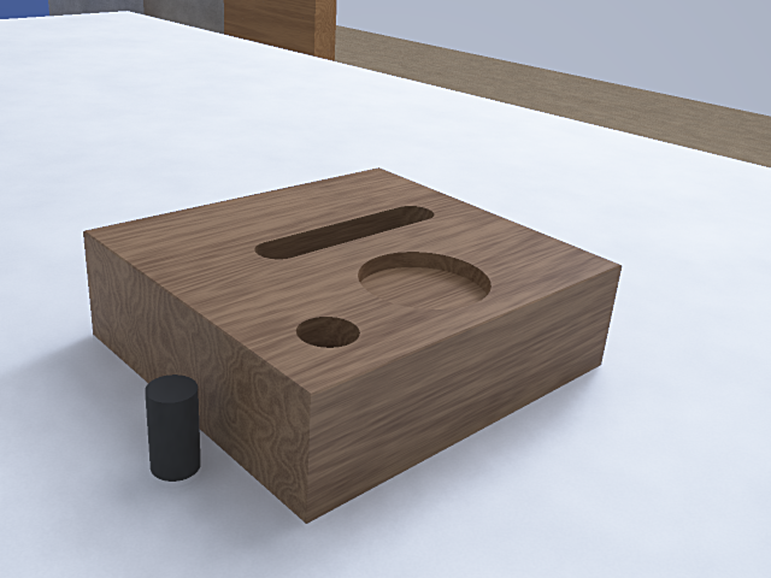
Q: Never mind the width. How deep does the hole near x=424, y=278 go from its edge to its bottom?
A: Approximately 6 mm
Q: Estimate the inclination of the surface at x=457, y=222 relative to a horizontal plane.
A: Approximately 0 deg
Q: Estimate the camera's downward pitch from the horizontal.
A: Approximately 26 deg
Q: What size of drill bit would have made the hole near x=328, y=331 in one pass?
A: Approximately 19 mm
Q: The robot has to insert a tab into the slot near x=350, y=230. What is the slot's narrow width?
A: Approximately 16 mm
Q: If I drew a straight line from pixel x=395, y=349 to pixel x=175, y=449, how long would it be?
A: Approximately 69 mm
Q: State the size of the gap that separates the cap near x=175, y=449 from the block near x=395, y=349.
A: Approximately 8 mm
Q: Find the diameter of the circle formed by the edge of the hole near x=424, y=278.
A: Approximately 45 mm
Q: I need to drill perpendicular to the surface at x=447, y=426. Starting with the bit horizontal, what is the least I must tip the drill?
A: Approximately 0 deg
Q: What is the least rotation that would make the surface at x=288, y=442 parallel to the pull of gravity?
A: Approximately 0 deg
